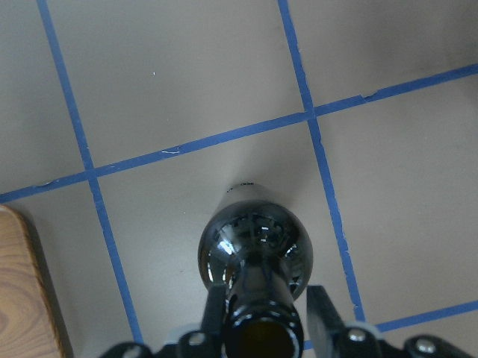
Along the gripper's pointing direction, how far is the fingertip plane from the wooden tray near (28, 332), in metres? 0.213 m more.
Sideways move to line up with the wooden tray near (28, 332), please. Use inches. It's 9.9 in left.
